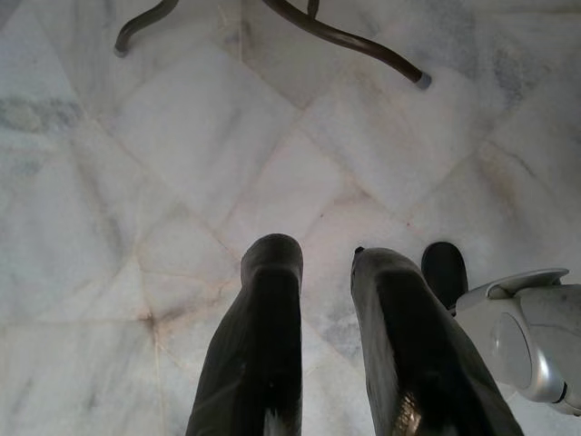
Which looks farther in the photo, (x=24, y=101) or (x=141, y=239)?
(x=24, y=101)

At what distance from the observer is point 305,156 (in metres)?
0.675

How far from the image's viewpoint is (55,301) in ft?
2.493

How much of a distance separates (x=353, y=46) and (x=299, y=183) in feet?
0.795

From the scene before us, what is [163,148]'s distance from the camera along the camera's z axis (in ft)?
2.400

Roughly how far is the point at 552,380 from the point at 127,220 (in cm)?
70.9

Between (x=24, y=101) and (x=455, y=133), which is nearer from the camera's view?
(x=455, y=133)

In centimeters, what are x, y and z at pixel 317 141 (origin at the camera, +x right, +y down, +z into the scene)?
(4.4, -13.8, 67.2)

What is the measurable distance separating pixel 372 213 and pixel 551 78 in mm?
366

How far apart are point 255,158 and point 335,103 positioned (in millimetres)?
177

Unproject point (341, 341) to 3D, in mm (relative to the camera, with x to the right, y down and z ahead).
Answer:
(84, 215, 640)

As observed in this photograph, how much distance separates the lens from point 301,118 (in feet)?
2.231

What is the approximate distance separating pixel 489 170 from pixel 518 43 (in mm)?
221

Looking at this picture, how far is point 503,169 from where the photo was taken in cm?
61.5

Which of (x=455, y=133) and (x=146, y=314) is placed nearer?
(x=455, y=133)

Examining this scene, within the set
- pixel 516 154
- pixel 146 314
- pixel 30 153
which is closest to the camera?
pixel 516 154

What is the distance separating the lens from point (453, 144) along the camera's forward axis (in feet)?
2.069

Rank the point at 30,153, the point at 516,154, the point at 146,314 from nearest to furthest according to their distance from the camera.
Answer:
the point at 516,154 → the point at 146,314 → the point at 30,153

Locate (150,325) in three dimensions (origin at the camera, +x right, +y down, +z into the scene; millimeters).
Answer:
(-275, 208, 711)

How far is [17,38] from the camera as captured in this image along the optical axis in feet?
2.773

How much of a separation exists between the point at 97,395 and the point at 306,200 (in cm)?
55.9

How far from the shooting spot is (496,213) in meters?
0.614

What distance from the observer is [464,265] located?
61.5cm
